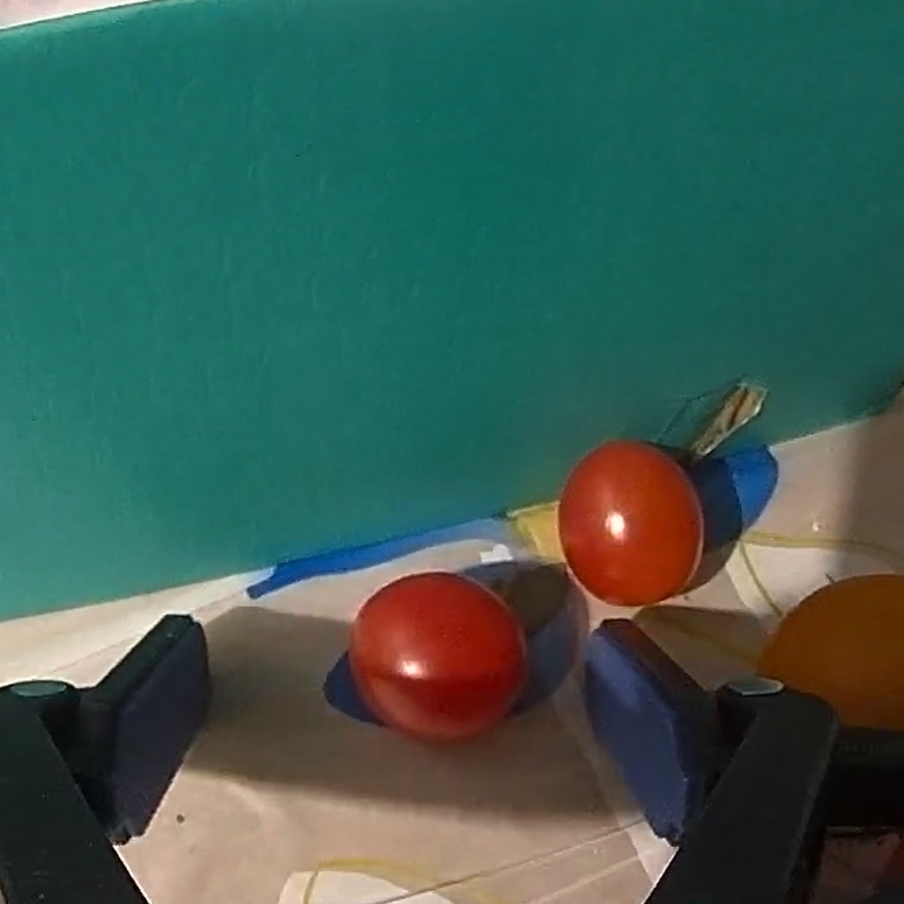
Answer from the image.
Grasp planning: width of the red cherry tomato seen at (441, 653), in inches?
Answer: 1.0
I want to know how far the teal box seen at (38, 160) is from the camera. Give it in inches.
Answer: 3.9
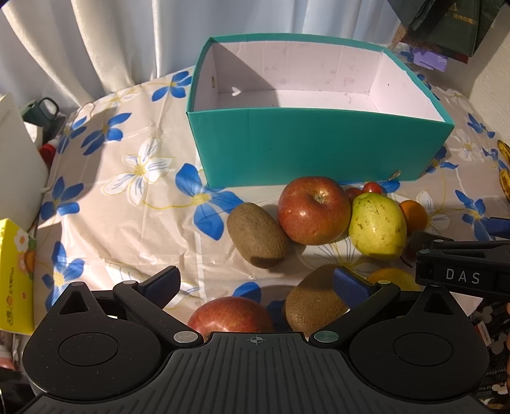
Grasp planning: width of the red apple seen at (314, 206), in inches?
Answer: 2.6
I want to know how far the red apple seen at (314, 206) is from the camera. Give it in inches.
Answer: 7.7
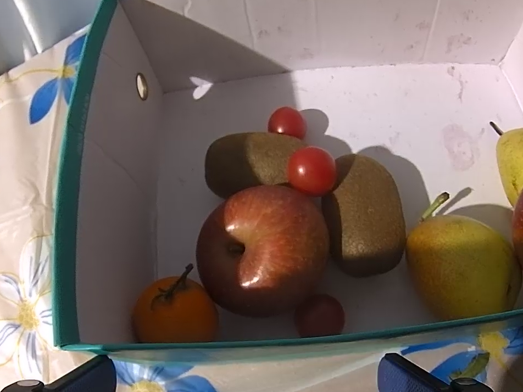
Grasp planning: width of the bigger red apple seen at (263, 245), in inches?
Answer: 2.5
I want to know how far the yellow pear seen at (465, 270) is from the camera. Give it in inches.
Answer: 6.8
